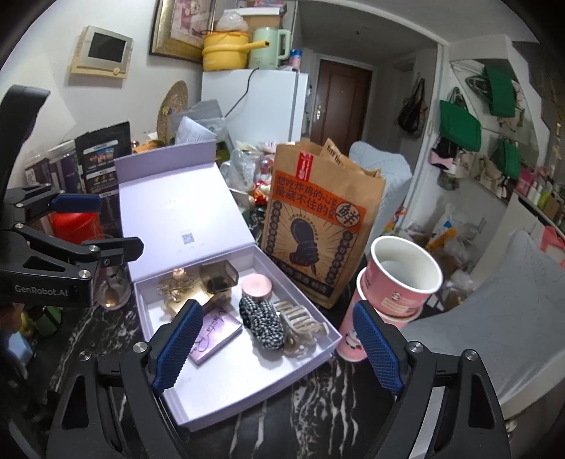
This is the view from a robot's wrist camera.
pixel 444,173 minus pixel 361,395 depth: 119.8 centimeters
3D distance between pixel 182,271 and pixel 444,173: 205.7 centimeters
more distant of pixel 334,88 / pixel 182,271: pixel 334,88
pixel 179,181 depth (from camera): 39.7 centimeters
pixel 328,126 camera distance: 333.7 centimeters
